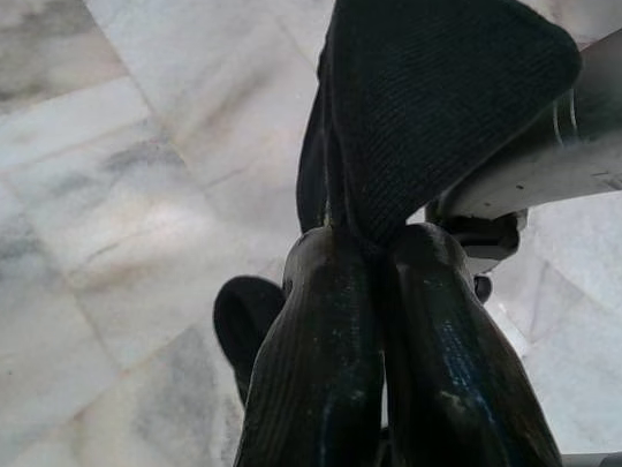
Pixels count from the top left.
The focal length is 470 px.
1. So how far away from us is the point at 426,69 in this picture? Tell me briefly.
8.5 cm from the camera.
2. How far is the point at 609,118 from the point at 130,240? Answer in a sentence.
It's about 74.2 cm.
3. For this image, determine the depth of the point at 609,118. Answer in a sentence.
The point at 609,118 sits about 25.7 cm away.
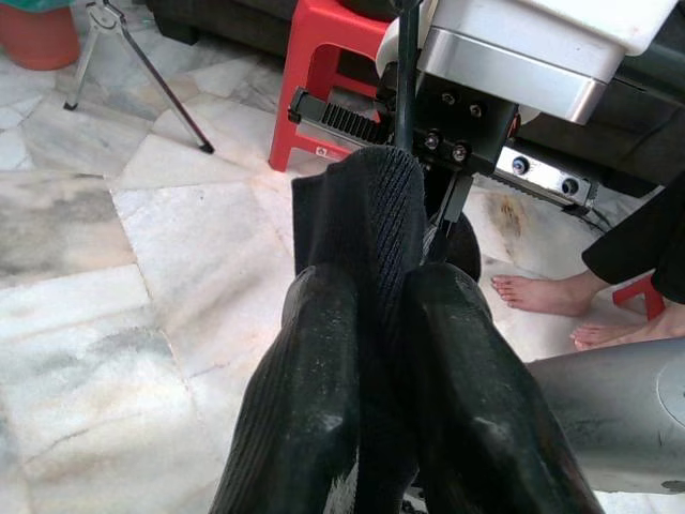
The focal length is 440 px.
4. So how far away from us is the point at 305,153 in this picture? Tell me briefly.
125.9 cm from the camera.
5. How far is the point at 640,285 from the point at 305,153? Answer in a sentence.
It's about 97.5 cm.
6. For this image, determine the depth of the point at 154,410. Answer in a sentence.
The point at 154,410 sits about 78.7 cm away.
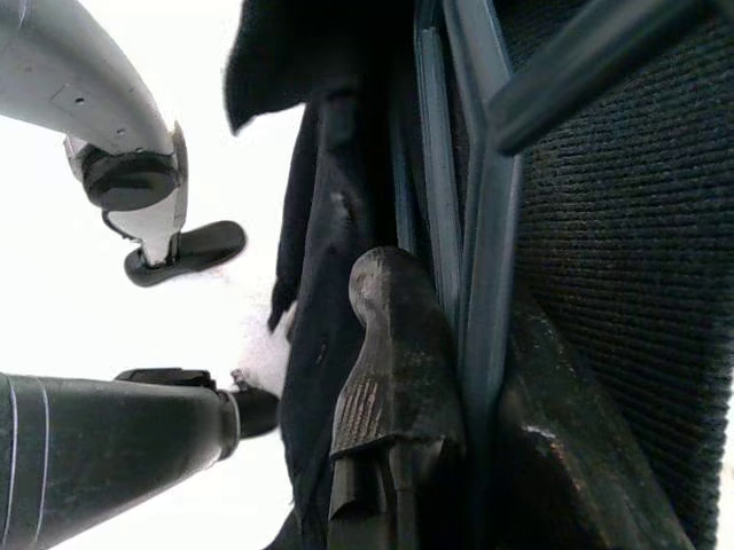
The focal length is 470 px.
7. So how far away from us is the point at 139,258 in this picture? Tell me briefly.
66.6 cm from the camera.
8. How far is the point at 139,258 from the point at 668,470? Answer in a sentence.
It's about 71.3 cm.
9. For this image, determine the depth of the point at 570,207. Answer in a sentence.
The point at 570,207 sits about 8.4 cm away.
